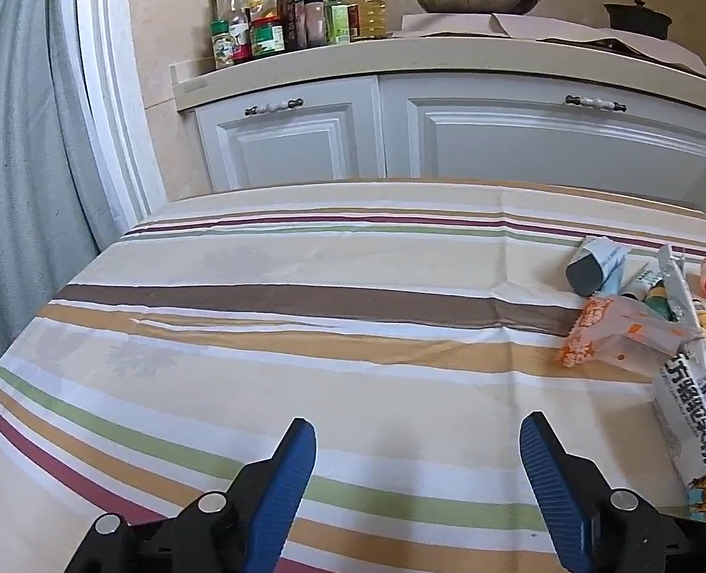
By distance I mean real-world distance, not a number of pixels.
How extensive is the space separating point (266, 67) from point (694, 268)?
2.389 ft

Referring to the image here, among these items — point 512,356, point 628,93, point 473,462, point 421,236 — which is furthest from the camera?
point 628,93

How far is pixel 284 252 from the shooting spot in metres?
0.334

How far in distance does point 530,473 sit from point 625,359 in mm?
121

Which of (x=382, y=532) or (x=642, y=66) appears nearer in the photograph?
(x=382, y=532)

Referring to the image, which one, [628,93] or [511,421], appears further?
[628,93]

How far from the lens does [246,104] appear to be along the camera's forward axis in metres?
0.695

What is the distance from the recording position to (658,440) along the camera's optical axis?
133 mm

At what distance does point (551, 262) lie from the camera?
0.271 m

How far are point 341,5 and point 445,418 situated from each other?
37.13 inches

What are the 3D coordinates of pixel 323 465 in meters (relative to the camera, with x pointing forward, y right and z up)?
(0.162, -0.015, -0.079)

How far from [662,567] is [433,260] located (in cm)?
26.1

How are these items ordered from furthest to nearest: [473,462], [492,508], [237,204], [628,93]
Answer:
[628,93], [237,204], [473,462], [492,508]

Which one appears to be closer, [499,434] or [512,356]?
[499,434]

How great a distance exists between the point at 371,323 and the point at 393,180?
0.262 metres

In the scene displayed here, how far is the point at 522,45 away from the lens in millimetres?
521

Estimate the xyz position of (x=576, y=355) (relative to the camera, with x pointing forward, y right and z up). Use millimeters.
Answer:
(179, 118, -35)

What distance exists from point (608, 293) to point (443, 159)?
1.802ft

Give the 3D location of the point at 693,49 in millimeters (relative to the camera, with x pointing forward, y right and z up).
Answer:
(688, 1001, 814)

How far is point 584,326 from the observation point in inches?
7.24

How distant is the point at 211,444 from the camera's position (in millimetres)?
178

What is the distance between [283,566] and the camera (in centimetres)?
12.3

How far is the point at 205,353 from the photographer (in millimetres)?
239
